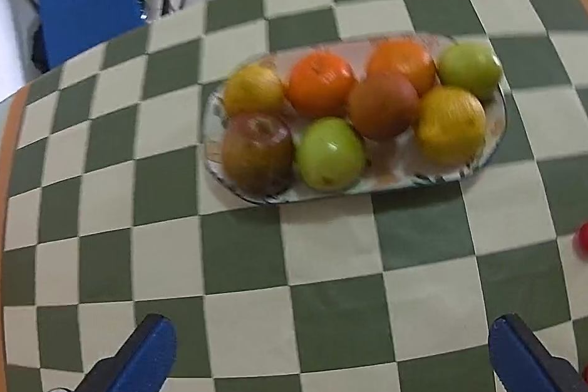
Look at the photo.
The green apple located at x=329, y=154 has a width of 5.1 cm.
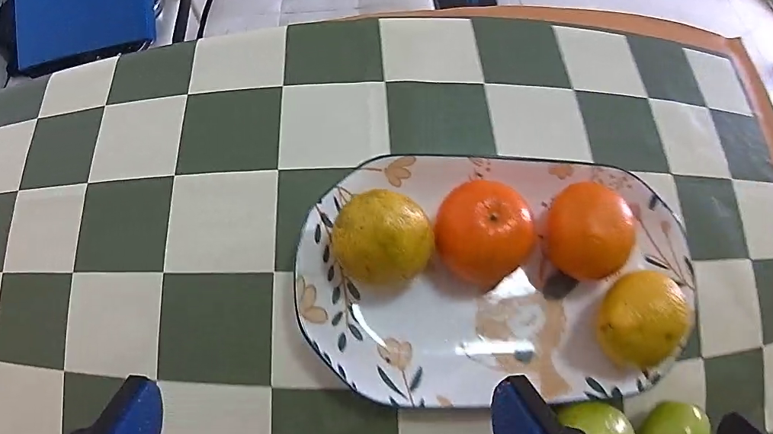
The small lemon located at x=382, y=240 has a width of 5.6 cm.
